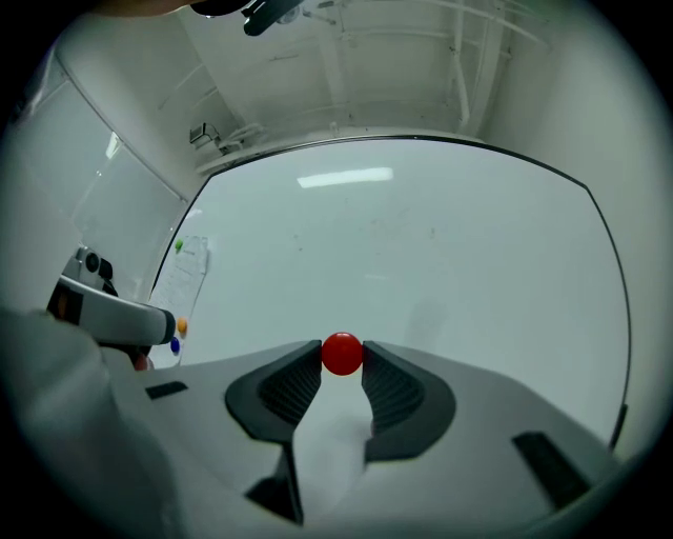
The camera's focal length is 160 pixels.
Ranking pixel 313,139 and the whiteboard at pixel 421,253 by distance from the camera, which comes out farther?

Looks like pixel 313,139.

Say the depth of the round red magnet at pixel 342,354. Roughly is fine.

Around 0.11 m.

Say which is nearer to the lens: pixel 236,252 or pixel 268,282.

Pixel 268,282 is closer.

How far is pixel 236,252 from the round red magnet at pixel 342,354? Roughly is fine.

My estimate is 0.23 m.

